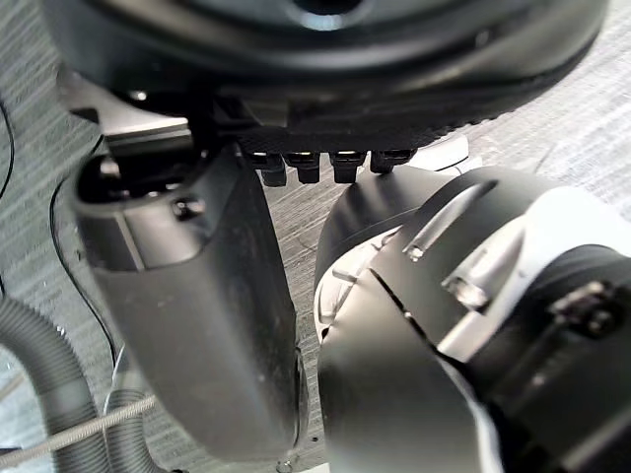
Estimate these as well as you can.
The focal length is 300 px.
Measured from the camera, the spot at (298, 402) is 7.7 cm away.
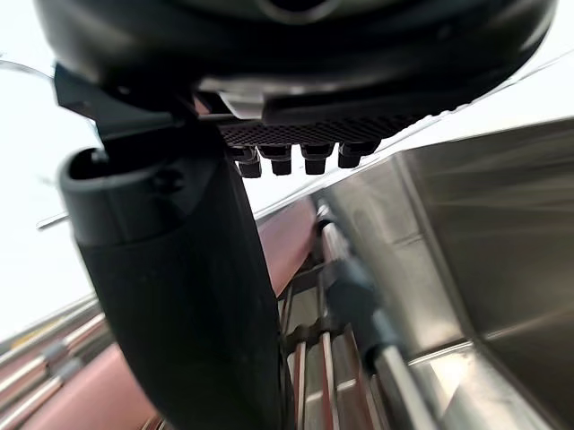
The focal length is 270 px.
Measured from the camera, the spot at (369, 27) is 4.4 cm away.
